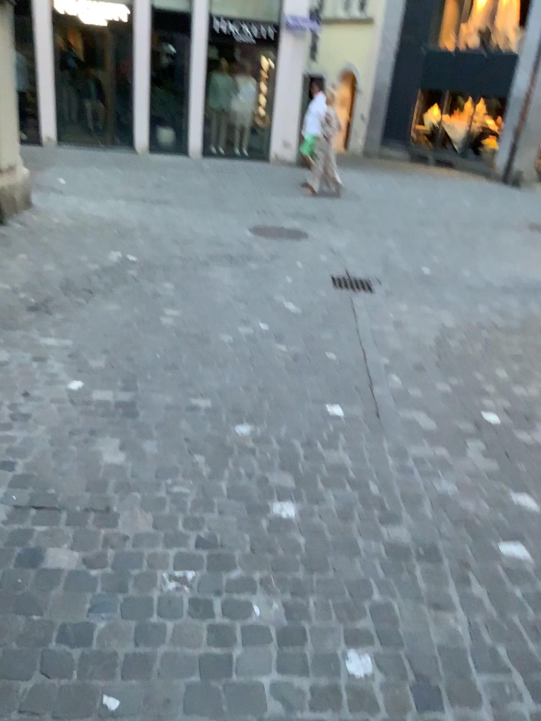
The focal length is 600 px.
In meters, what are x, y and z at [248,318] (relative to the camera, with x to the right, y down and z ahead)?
(-0.16, -0.26, 4.54)

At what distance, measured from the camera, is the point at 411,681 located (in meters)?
1.62

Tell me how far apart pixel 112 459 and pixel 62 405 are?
0.58 metres

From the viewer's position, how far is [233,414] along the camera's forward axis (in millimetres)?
3031

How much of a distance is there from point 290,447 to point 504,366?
6.75 ft

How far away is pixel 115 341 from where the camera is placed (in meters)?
3.84

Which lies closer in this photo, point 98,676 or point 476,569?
point 98,676

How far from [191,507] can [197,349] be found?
172cm

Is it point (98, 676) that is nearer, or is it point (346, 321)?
point (98, 676)

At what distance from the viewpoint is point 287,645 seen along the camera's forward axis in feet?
5.55

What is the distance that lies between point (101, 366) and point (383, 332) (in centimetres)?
220

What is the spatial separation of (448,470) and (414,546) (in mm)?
644

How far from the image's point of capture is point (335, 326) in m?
4.59

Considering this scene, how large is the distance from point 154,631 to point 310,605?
1.56 ft

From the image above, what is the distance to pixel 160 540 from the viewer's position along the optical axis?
80.5 inches

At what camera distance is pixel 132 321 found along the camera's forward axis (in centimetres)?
422

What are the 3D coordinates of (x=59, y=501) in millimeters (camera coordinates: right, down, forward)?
(-769, 544, 2182)

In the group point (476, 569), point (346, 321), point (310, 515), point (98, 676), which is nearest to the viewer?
point (98, 676)

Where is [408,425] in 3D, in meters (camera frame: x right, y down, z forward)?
(0.73, 0.38, 3.13)

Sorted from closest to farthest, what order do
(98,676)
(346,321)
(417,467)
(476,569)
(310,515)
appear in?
1. (98,676)
2. (476,569)
3. (310,515)
4. (417,467)
5. (346,321)

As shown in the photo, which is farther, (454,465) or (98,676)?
(454,465)

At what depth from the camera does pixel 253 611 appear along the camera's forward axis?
1.79 m

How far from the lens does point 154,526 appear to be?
2113 mm
